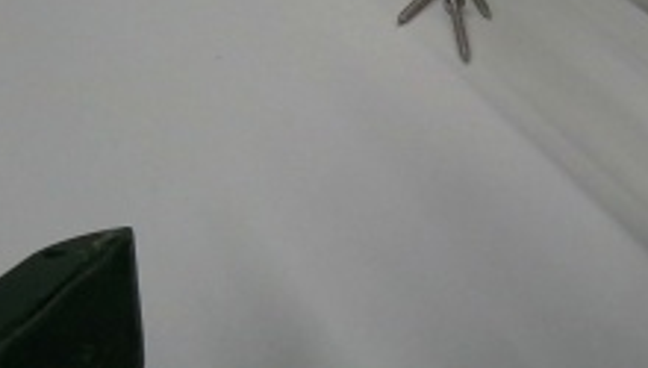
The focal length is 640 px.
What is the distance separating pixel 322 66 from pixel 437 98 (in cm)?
3.7

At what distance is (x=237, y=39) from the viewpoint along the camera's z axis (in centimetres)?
20.7

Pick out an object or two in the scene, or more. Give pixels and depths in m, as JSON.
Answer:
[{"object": "screws", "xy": [458, 22], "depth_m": 0.198}]

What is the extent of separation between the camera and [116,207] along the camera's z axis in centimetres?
17.4

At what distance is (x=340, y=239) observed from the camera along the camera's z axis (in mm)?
160

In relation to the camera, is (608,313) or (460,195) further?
(460,195)

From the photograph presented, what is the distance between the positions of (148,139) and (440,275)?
0.300 ft

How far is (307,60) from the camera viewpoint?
198mm

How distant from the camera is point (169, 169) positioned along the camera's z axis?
17.9 cm

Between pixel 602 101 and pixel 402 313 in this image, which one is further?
pixel 602 101

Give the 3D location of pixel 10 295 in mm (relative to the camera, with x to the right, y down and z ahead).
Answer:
(-34, 12, 72)

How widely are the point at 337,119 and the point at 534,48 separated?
0.064m

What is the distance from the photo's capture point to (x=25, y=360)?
67 millimetres

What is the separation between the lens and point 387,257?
15.5 cm

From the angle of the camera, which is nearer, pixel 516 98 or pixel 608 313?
pixel 608 313

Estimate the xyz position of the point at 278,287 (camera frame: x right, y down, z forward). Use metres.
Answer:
(-0.010, 0.025, 0.154)

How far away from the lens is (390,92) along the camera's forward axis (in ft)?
0.610

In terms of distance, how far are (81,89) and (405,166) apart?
0.102m
